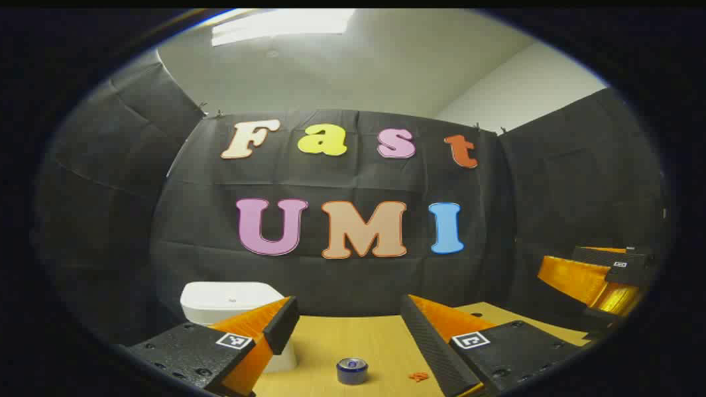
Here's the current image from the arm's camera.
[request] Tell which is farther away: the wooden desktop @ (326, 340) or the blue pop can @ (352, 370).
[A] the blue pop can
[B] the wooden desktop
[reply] B
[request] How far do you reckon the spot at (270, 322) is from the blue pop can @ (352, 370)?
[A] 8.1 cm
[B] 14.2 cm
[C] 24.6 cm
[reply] C
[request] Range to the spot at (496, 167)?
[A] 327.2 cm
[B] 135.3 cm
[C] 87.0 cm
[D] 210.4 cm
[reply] C
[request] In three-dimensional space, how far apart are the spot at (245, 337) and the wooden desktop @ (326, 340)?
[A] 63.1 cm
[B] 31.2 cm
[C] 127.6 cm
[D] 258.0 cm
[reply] A
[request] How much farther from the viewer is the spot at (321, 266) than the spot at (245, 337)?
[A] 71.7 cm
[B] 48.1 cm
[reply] A
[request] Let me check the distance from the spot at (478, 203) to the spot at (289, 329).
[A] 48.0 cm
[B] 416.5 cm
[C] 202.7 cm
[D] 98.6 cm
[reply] D
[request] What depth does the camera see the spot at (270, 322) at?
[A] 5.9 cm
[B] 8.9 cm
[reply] B
